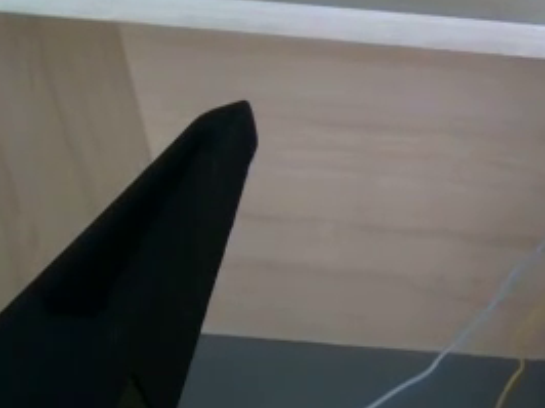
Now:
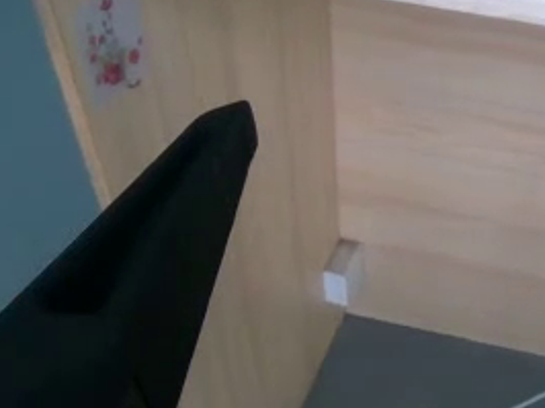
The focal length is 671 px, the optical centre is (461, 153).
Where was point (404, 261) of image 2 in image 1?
[247, 272]
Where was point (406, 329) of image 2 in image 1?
[261, 340]
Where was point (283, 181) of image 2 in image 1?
[76, 205]
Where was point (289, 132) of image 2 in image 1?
[74, 152]
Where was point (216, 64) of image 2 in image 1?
out of view
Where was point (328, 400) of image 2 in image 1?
out of view
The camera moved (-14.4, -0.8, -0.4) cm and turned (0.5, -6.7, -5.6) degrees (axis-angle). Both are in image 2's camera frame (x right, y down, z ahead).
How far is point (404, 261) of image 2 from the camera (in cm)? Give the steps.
Match in image 1: (247, 272)
Lens distortion: small
Without the rotation = (247, 272) rotated by (-0.5, 6.7, 5.6) degrees = (320, 257)
Disparity in x = 320 - 404 = -84 px
Pixels from centre = 320 - 461 = -141 px
Depth = (focal length * move right - pixels from centre * move ahead) / disparity = (671 * (-14.4) - (-141) * (-0.4)) / (-84) = (-9662.4 - 56.4) / (-84) = -9718.8 / (-84) = 115.7 cm
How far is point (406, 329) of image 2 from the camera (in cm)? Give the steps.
Match in image 1: (261, 340)
Lens distortion: small
Without the rotation = (261, 340) rotated by (-0.5, 6.7, 5.6) degrees = (327, 325)
Disparity in x = 327 - 406 = -79 px
Pixels from centre = 327 - 461 = -134 px
Depth = (focal length * move right - pixels from centre * move ahead) / disparity = (671 * (-14.4) - (-134) * (-0.4)) / (-79) = (-9662.4 - 53.6) / (-79) = -9716 / (-79) = 123.0 cm
